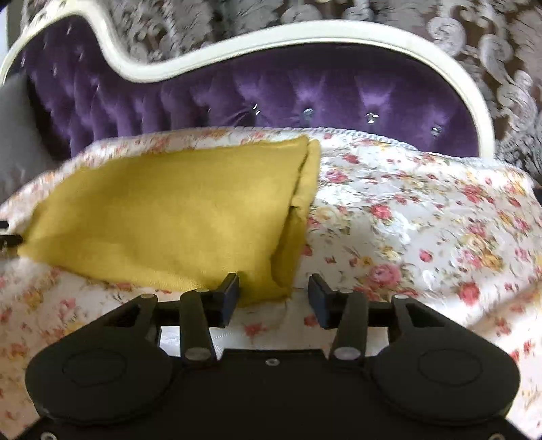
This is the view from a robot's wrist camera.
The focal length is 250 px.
1. Depth reading at the floral cover located at (423, 220)?
Estimated at 204 mm.
2. Depth reading at the point at (435, 72)?
Estimated at 258 mm.
3. Depth reading at the purple tufted headboard located at (305, 98)?
Estimated at 334 mm.
